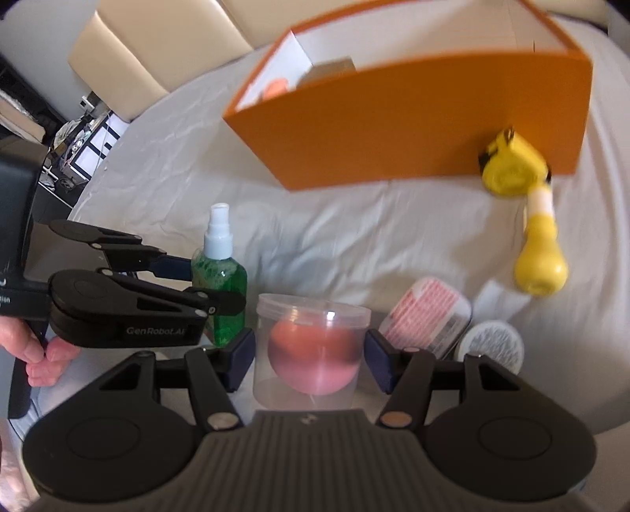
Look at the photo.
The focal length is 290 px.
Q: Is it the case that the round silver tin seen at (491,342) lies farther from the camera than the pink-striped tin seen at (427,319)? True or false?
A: false
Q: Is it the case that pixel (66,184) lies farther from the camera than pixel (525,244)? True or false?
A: true
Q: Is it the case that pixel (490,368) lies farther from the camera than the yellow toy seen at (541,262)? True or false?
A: false
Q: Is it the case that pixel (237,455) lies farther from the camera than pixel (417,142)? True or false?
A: false
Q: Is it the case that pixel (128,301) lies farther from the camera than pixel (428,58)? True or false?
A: false
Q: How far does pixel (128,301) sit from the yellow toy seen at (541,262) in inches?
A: 9.1 in
